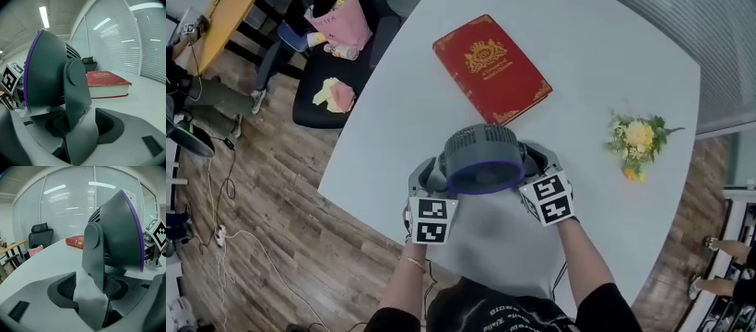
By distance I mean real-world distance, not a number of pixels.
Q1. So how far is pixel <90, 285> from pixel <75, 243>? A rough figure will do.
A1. Approximately 23 centimeters.

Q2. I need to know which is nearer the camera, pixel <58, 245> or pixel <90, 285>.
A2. Pixel <90, 285> is nearer the lens.

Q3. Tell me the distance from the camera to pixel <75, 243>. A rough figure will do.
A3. Somewhere near 28 centimeters.

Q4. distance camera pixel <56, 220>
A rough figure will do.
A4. Close to 77 centimeters.

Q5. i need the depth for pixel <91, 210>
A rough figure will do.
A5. Looks like 65 centimeters.

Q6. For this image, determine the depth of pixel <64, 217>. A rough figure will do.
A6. It's roughly 74 centimeters from the lens.

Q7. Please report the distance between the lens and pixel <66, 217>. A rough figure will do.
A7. The camera is 73 centimeters from pixel <66, 217>.

